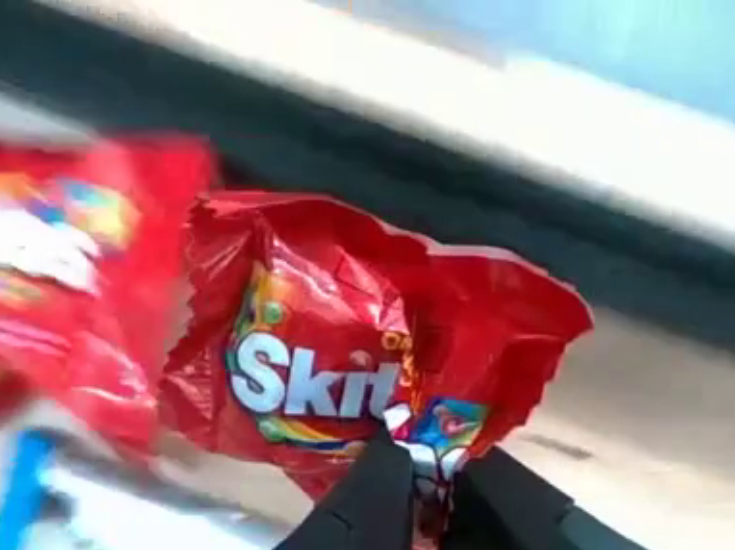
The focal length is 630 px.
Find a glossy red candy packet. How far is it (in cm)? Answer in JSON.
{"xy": [37, 243], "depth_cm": 12.3}
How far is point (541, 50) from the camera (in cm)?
15.0
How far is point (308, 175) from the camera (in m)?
0.13
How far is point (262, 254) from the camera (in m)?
0.11
